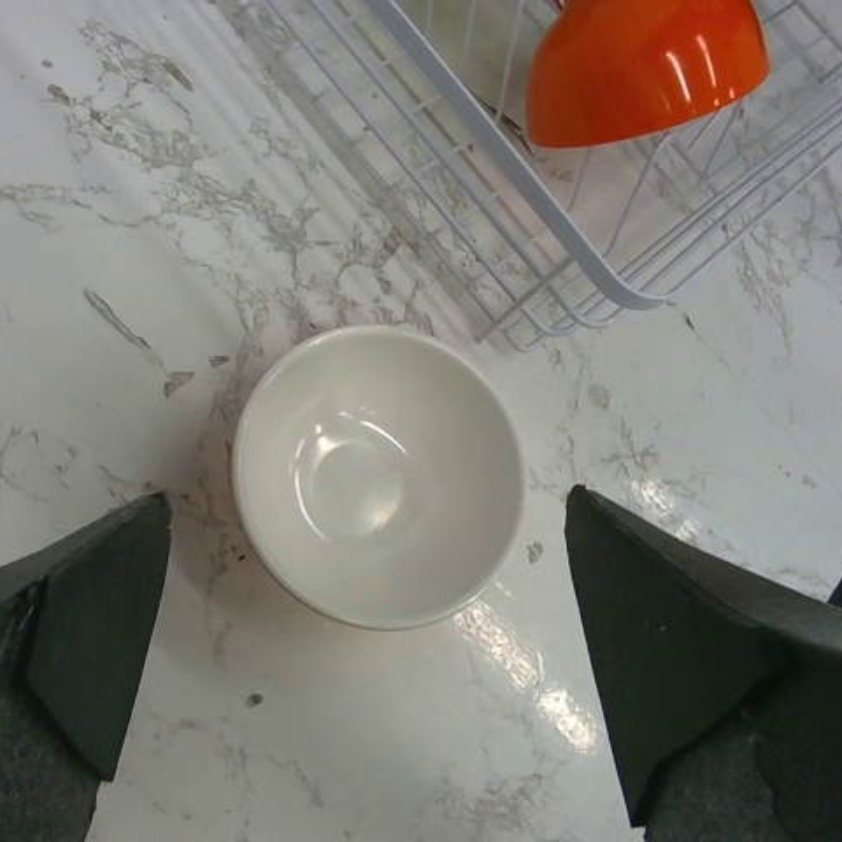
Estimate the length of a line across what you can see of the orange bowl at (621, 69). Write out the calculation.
Physical size ≈ 10.2 cm
Opposite edges: (530, 73), (767, 73)
Apparent size = 767 − 530 = 237 px
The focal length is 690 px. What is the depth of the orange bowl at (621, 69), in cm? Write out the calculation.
Depth = focal length × physical size / apparent size = 690 × 10.2 / 237 = 29.7 cm
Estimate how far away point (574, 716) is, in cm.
31.4
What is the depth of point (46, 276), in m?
0.301
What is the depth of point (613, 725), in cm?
12.0
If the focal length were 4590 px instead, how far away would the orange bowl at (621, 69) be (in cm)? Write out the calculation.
Depth = focal length × physical size / apparent size = 4590 × 10.2 / 237 = 197.5 cm
